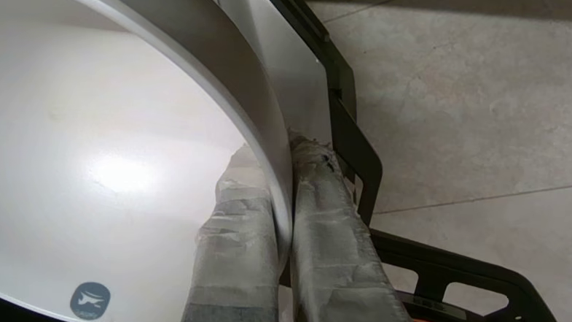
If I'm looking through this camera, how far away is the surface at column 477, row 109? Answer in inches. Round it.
29
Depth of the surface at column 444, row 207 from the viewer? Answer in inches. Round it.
32
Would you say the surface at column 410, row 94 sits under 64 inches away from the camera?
Yes.
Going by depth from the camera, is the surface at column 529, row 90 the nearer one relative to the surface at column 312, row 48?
No.
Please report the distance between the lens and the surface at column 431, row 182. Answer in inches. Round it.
32
